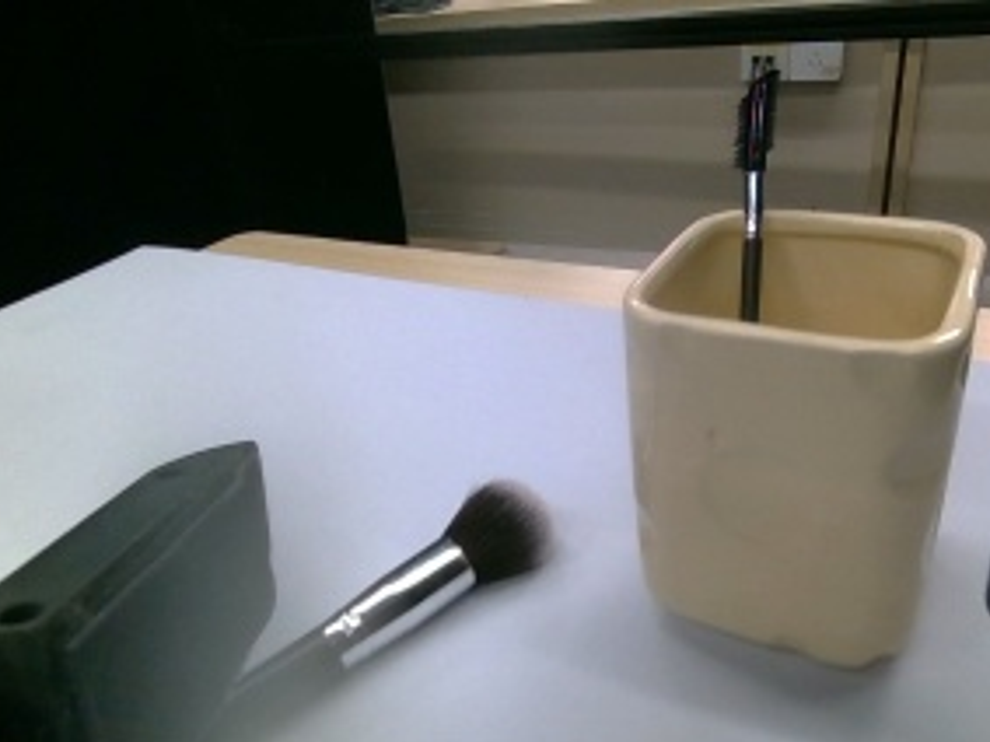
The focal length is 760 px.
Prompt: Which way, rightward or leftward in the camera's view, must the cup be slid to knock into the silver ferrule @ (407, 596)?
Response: leftward

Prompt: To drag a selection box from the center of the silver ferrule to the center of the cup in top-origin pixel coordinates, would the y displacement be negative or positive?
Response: negative

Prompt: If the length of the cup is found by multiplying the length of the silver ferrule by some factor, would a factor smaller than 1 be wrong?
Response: yes

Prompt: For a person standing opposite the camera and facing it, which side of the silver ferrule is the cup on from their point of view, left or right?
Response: left

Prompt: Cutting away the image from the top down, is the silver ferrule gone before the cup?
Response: no

